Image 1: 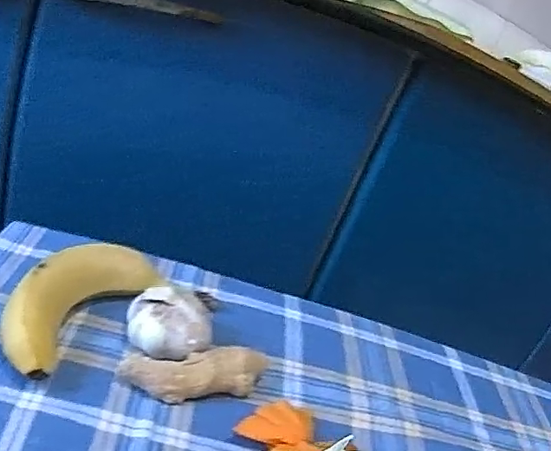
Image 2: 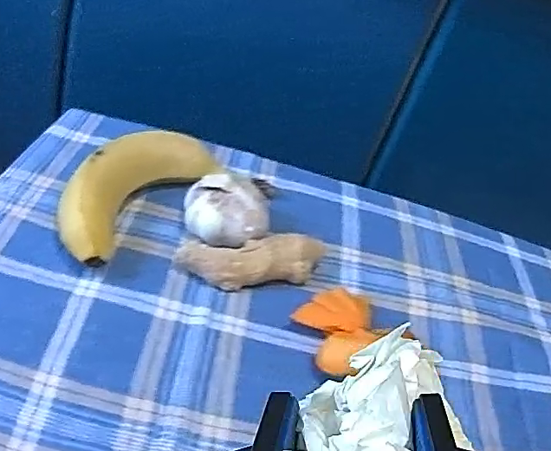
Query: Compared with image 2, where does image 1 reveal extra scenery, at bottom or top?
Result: Top.
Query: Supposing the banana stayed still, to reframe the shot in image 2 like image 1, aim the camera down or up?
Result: Up.
